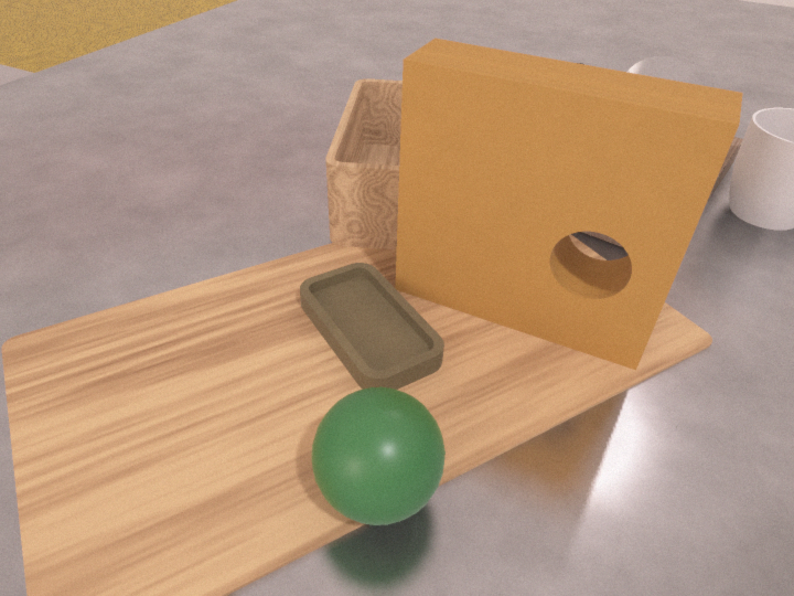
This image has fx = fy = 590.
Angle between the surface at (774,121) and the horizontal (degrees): 89
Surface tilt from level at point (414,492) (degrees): 75
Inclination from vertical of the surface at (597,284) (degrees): 73
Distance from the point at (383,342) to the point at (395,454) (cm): 12.2
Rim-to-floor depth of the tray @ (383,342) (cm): 0.8
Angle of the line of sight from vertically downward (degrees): 50
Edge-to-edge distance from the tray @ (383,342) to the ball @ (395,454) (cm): 3.2
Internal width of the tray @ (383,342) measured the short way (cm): 4.3
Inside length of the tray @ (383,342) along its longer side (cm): 8.9
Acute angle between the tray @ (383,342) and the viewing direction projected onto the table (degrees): 33
